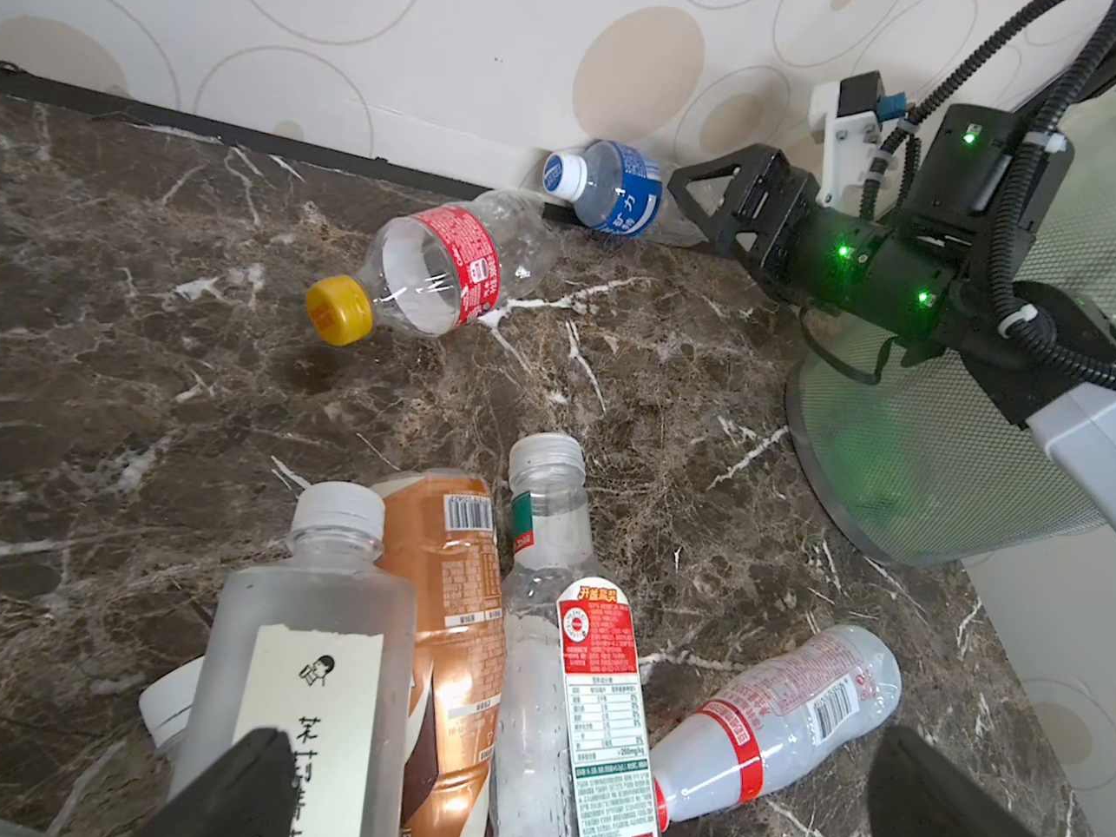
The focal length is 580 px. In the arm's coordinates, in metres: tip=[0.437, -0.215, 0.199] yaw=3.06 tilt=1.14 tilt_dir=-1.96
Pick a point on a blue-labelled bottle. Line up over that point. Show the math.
Blue-labelled bottle: at (613, 189)
Spot straight below the gripper: (393, 798)
Gap right in the picture ≈ 0.123 m
Gap up in the picture ≈ 0.383 m
Picture right, in the arm's axes = (cos(yaw), sin(yaw)) = (cos(3.06), sin(3.06)) = (-0.997, 0.082)
Picture up, in the arm's axes = (-sin(yaw), cos(yaw)) = (-0.082, -0.997)
Move = gap right · picture right + gap up · picture up = 0.123 · (-0.997, 0.082) + 0.383 · (-0.082, -0.997) = (-0.154, -0.372) m
Goal = tip + move = (0.437, -0.215) + (-0.154, -0.372) = (0.283, -0.587) m
Distance to move = √((-0.154)² + (-0.372)²) = 0.403 m
Lined up before the move (within 0.02 m)? 0.403 ≥ 0.02, so no
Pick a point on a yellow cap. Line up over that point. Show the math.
Yellow cap: at (341, 312)
Spot straight below the gripper: (393, 798)
Gap right in the picture ≈ -0.038 m
Gap up in the picture ≈ 0.186 m
Picture right, in the arm's axes = (cos(yaw), sin(yaw)) = (cos(3.06), sin(3.06)) = (-0.997, 0.082)
Picture up, in the arm's axes = (-sin(yaw), cos(yaw)) = (-0.082, -0.997)
Move = gap right · picture right + gap up · picture up = -0.038 · (-0.997, 0.082) + 0.186 · (-0.082, -0.997) = (0.023, -0.189) m
Goal = tip + move = (0.437, -0.215) + (0.023, -0.189) = (0.460, -0.404) m
Distance to move = √(0.023² + (-0.189)²) = 0.190 m
Lined up before the move (within 0.02 m)? 0.190 ≥ 0.02, so no
